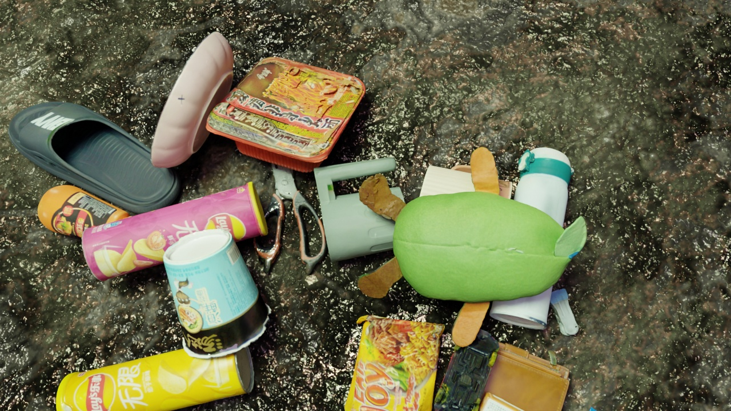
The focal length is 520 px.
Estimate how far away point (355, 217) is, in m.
0.620
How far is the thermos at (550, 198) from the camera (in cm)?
65.5
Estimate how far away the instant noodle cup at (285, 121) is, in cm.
70.4
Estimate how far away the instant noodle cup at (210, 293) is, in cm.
61.4
